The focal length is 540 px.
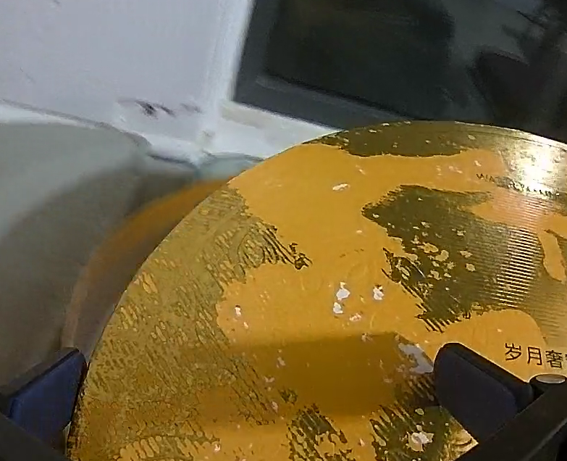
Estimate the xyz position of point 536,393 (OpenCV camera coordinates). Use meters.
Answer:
(0.052, 0.034, 0.099)

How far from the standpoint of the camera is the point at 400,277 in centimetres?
17.2

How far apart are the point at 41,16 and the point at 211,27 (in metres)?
0.188

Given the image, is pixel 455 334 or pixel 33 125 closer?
pixel 455 334

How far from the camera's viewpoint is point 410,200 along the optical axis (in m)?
0.201

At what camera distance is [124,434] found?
12.1 cm

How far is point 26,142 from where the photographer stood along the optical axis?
18.29 inches

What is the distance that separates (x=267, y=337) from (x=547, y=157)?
0.555 feet

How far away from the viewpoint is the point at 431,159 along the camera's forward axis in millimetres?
221

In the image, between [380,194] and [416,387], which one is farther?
[380,194]

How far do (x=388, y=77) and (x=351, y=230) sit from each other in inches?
20.68

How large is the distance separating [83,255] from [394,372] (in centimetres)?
31.2

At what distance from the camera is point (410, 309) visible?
16.3 centimetres

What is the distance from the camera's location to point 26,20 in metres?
0.501

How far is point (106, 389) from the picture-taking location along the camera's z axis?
12.8 cm

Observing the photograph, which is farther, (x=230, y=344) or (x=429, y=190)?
(x=429, y=190)

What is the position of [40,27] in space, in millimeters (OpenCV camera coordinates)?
(-261, -217, 507)
